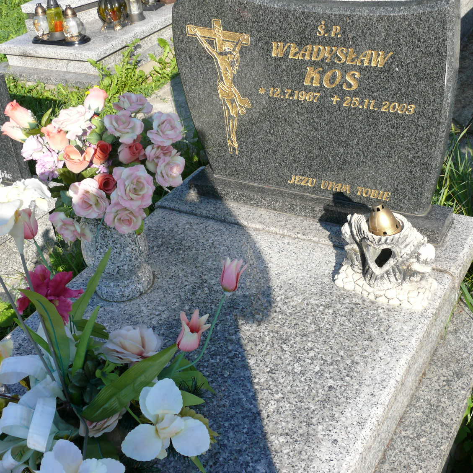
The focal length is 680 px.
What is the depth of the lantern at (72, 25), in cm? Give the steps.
Endpoints: (68, 5), (77, 41)
True span ≈ 21.7 cm
Span in pixels = √((77 - 68)² + (41 - 5)²) = 37 px
Distance from the camera = focal length × true span / span in pixels = 680 × 21.7 / 37 = 398.8 cm
